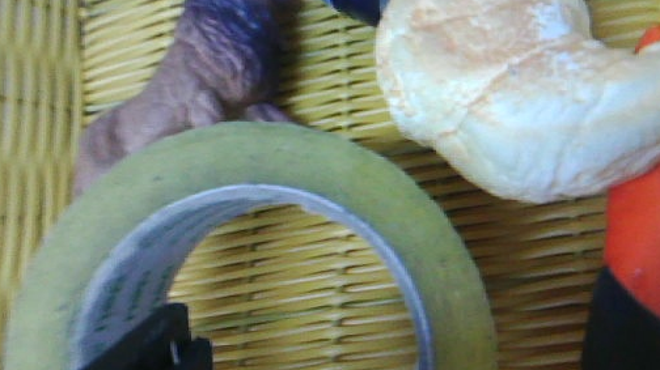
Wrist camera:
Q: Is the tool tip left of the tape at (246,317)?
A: nope
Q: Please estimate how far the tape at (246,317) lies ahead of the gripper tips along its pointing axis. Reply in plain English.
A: The tape at (246,317) is 8.8 cm ahead.
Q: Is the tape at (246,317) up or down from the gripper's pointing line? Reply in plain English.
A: The gripper should go down.
